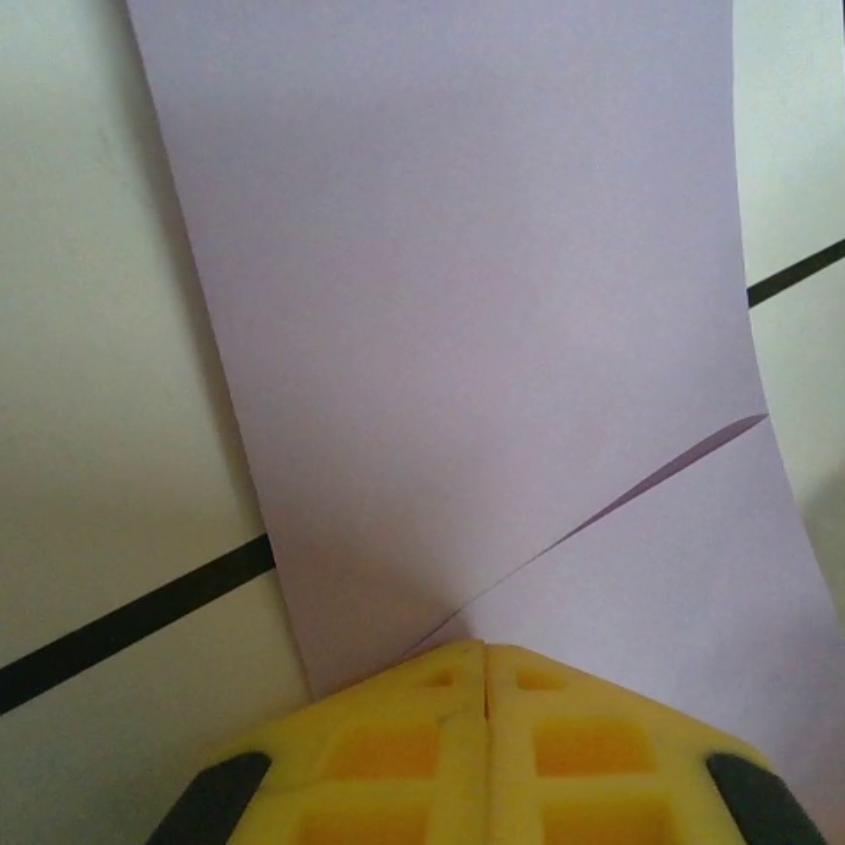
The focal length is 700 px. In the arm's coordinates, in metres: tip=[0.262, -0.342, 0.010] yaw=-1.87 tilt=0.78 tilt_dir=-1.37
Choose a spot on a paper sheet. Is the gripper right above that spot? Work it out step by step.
Paper sheet: pixel (460, 210)
Where the gripper would land: (465, 674)
Error right in the picture ≈ -0.001 m
Error up in the picture ≈ 0.061 m
Picture right, in the arm's axes = (cos(yaw), sin(yaw)) = (cos(-1.87), sin(-1.87)) = (-0.295, -0.956)
Picture up, in the arm's axes = (-sin(yaw), cos(yaw)) = (0.956, -0.295)
Move = error right · picture right + error up · picture up = -0.001 · (-0.295, -0.956) + 0.061 · (0.956, -0.295) = (0.059, -0.017) m
Target = tip + move = (0.262, -0.342) + (0.059, -0.017) = (0.321, -0.359) m
Length of the move = √(0.059² + (-0.017)²) = 0.061 m
Lined up (within 0.02 m)? 0.061 ≥ 0.02, so no
